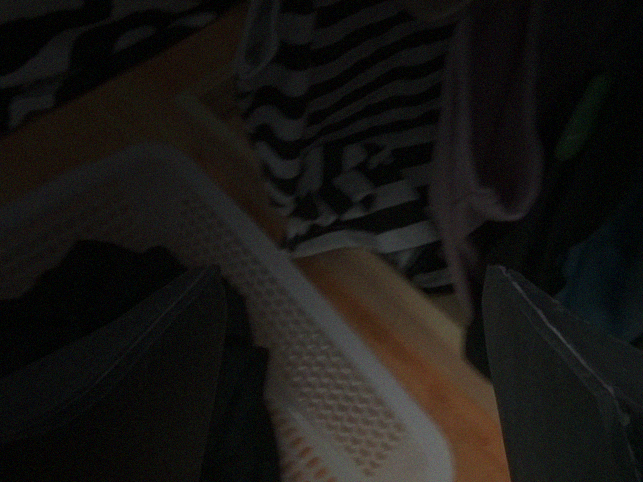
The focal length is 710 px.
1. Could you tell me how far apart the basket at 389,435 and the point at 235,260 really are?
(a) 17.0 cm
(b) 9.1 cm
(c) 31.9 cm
(a)
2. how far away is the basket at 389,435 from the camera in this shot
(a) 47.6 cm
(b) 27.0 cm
(a)
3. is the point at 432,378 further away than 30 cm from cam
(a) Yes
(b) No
(a)
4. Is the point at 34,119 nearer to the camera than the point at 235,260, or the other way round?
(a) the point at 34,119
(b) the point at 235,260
(b)
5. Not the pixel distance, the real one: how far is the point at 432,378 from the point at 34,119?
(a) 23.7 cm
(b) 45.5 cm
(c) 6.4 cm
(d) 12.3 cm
(b)
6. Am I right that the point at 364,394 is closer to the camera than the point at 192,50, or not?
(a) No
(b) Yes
(b)
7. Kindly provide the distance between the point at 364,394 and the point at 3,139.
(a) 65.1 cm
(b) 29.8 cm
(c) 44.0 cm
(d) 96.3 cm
(c)
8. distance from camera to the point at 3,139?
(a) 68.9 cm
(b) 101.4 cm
(a)
